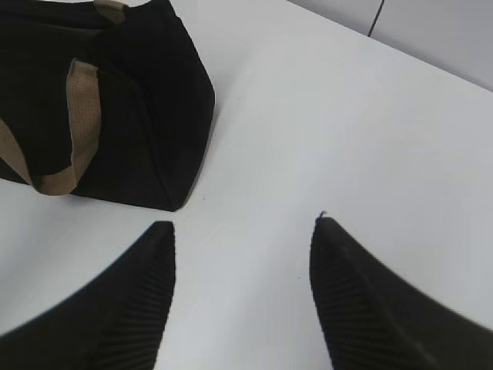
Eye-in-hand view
Determine the left-right offset of the bag at (106,92) from the fingertips. Measure in centimeters. -> left by 10.4 centimetres
Where is the bag at (106,92) vertically relative to where my hand is pointing, in the wrist camera image (centimeters)? -> up by 0.6 centimetres
What is the remaining forward travel for the fingers to reach the bag at (106,92) (centimeters)? -> 20.0 centimetres
